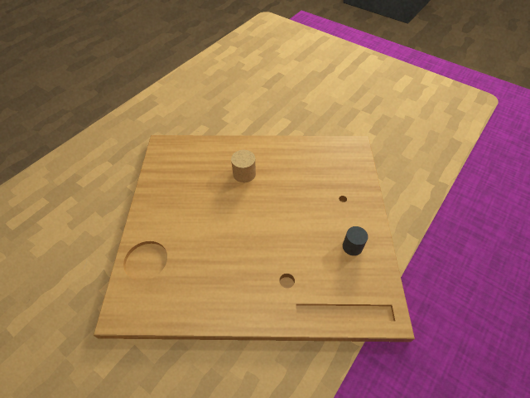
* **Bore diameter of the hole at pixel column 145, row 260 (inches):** 1.2
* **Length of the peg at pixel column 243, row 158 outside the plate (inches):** 0.8
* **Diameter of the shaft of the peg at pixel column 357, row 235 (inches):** 0.6
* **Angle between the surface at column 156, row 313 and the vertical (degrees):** 90
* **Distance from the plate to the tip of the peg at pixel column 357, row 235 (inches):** 0.7
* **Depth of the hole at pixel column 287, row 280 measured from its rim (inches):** 0.3
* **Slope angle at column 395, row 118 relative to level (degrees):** 0
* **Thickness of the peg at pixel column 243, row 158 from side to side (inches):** 0.8
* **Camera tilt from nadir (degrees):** 36
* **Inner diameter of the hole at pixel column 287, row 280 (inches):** 0.4
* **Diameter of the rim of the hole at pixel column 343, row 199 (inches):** 0.3
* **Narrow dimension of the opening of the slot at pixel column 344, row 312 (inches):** 0.4
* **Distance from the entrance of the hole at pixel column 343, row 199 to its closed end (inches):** 0.3
